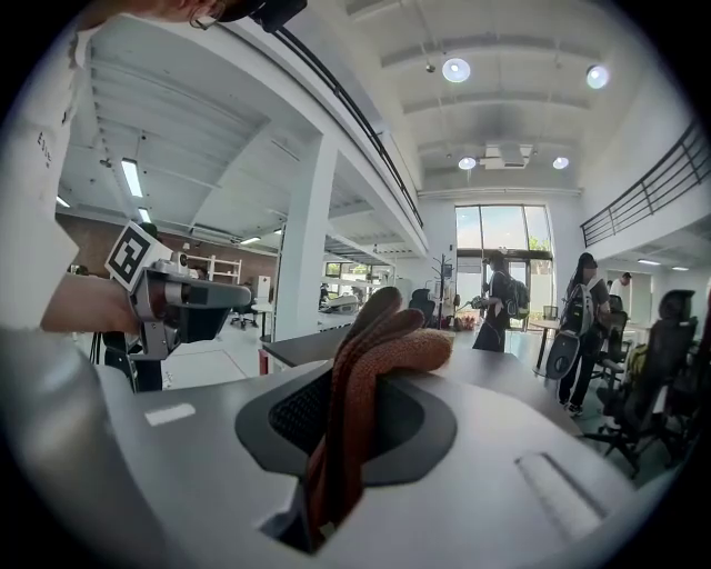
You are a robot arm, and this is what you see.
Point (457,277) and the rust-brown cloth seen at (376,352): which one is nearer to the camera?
Closer: the rust-brown cloth seen at (376,352)
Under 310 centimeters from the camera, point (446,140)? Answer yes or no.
No.
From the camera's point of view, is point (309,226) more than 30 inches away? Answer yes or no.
Yes.
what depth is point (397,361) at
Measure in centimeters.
Roughly 8.2 centimeters.
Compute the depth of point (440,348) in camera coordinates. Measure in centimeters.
8.6 centimeters from the camera.
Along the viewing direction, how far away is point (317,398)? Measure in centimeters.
Its depth is about 8.1 centimeters.
